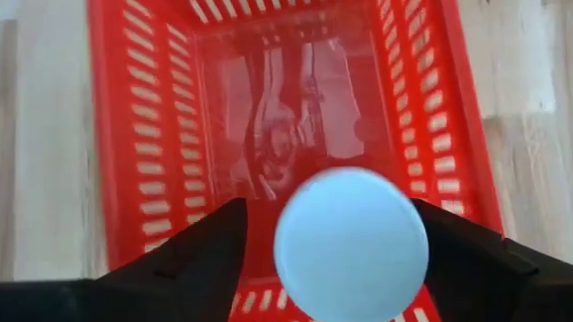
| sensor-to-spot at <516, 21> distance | 139 millimeters. |
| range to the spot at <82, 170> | 166 millimeters. |
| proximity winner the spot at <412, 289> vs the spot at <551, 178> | The spot at <412, 289>. |
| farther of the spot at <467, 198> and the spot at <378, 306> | The spot at <467, 198>. |
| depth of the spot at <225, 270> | 85 millimeters. |
